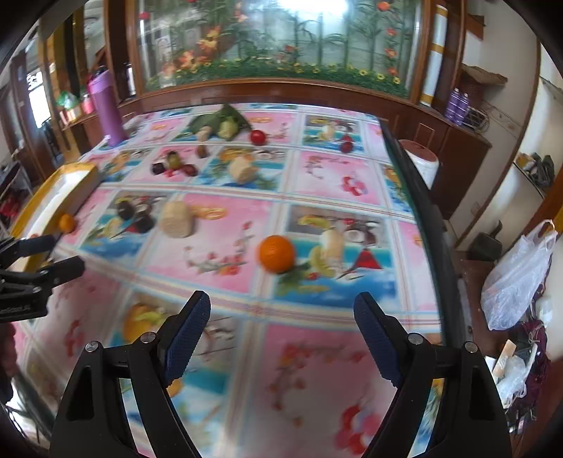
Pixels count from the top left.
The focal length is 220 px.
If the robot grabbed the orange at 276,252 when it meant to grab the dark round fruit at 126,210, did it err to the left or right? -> right
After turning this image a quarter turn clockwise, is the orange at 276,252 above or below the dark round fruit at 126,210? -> below
